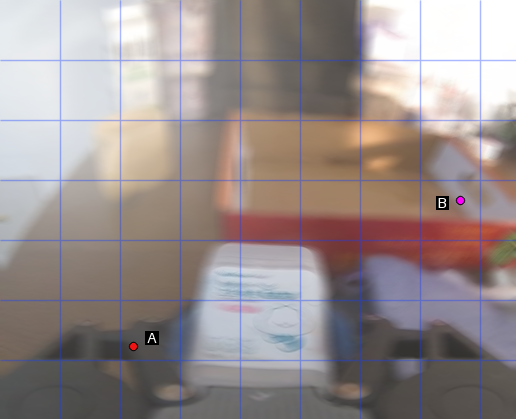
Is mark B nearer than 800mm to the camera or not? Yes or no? Yes.
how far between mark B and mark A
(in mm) distance from mark B to mark A is roughly 428mm
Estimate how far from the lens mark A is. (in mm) From where the picture was taken, mark A is about 76mm away.
